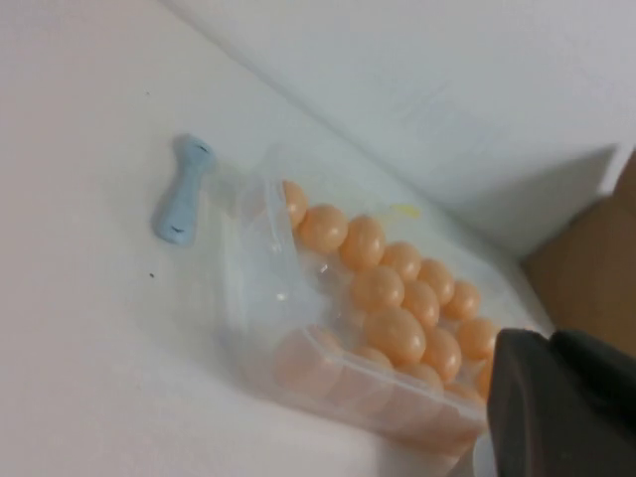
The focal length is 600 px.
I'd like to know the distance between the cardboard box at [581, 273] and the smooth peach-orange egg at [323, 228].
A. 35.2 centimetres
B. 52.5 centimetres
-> B
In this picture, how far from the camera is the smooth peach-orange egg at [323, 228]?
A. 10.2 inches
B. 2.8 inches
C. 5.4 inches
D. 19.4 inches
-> D
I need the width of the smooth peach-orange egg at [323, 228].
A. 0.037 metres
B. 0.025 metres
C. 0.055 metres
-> A
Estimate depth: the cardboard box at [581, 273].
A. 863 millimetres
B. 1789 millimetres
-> A
